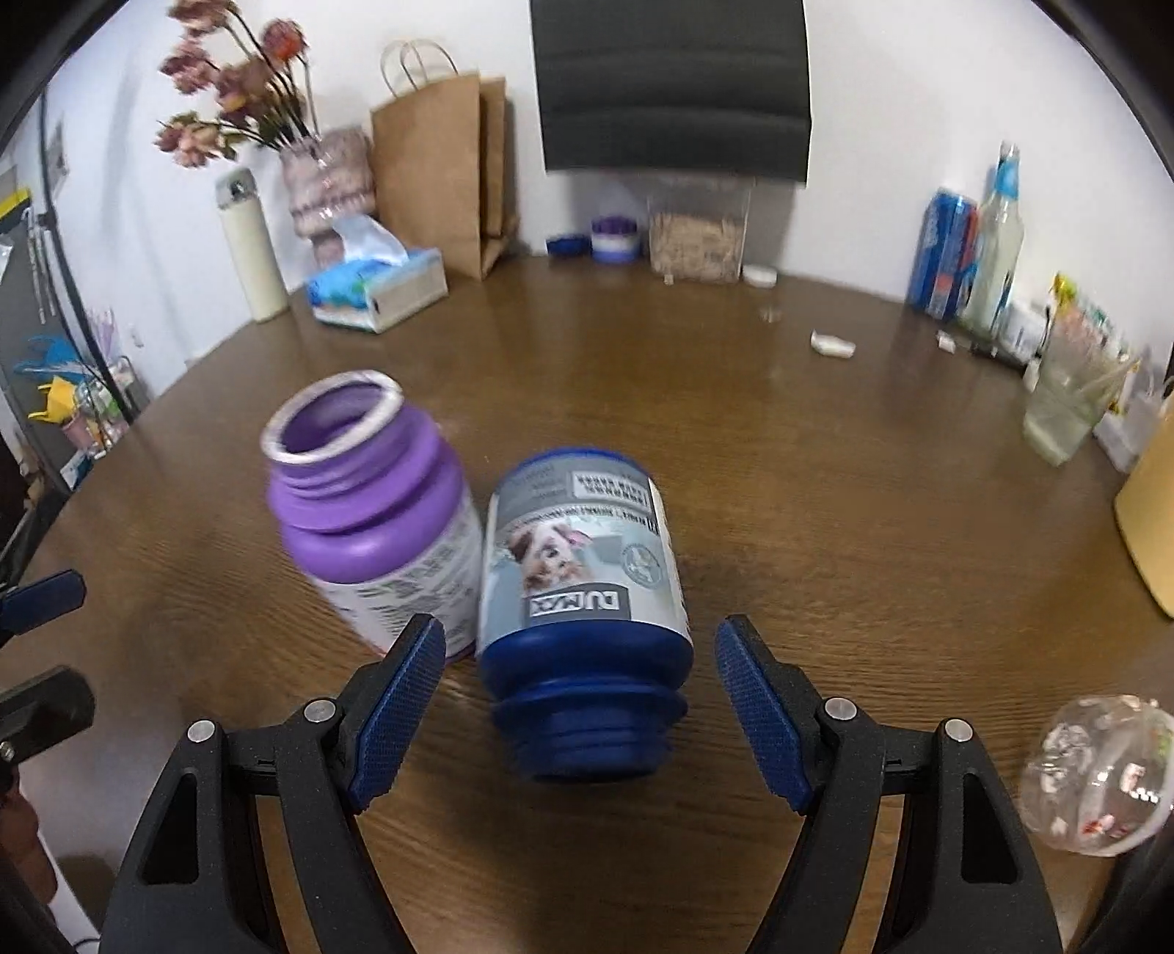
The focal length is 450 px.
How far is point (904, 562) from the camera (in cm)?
17.7
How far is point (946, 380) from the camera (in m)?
0.29
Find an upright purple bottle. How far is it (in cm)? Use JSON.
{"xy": [375, 514], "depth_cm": 11.1}
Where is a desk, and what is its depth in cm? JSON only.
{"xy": [844, 514], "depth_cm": 20.1}
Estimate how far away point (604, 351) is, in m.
0.32
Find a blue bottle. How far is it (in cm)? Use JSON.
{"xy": [584, 616], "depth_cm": 10.8}
